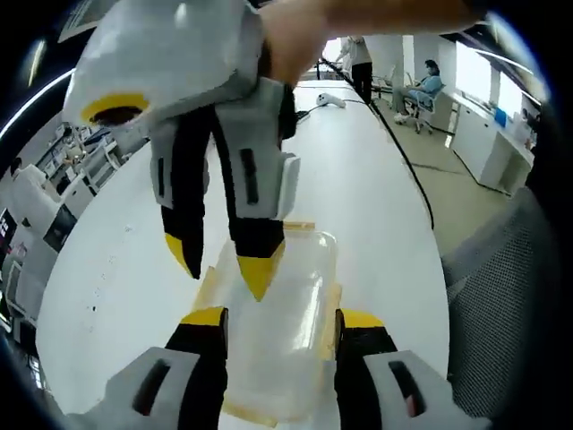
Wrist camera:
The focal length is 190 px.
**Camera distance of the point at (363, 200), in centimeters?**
29.3

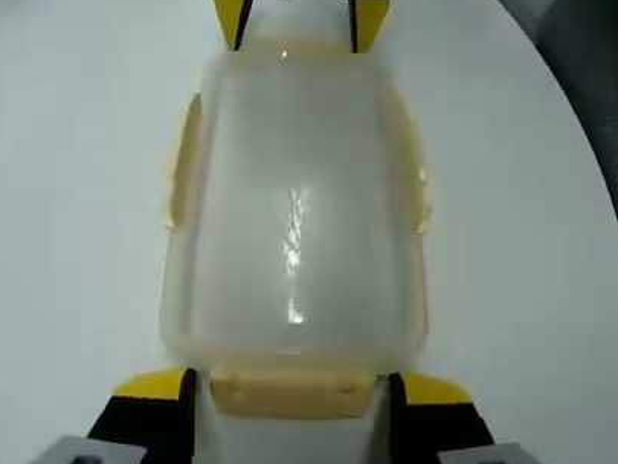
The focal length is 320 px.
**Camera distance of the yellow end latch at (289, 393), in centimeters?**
11.0

